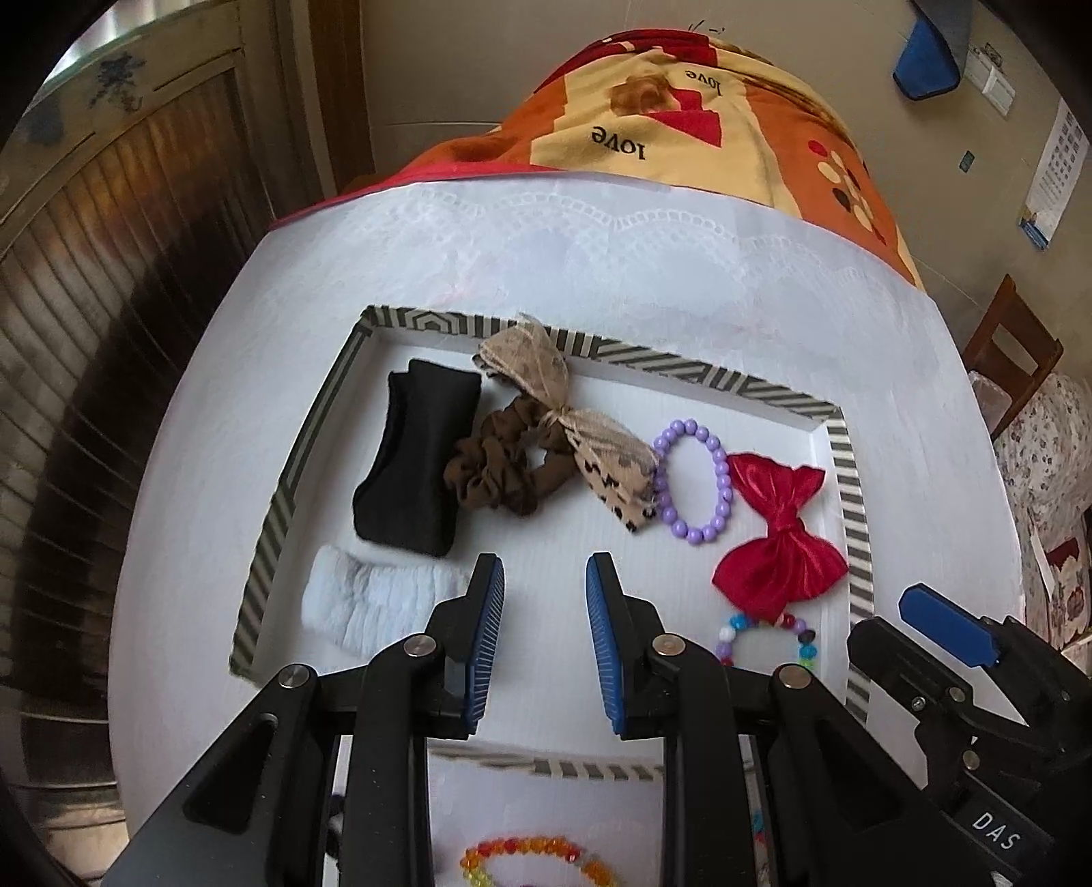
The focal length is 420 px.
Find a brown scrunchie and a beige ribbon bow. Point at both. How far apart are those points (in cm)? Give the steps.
Brown scrunchie: pixel (486, 469), depth ≈ 20.1 cm
Beige ribbon bow: pixel (615, 463), depth ≈ 21.3 cm
Difference across the image ≈ 6.4 cm
Depth difference = 21.3 - 20.1 = 1.2 cm
Total distance = √(difference across the image² + depth difference²) = √(6.4² + 1.2²) = 6.5 cm
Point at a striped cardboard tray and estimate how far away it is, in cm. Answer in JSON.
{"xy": [377, 318], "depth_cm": 24.6}
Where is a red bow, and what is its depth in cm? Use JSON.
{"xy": [783, 568], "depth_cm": 20.2}
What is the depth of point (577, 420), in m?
0.22
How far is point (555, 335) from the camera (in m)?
0.24
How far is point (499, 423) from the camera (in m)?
0.22
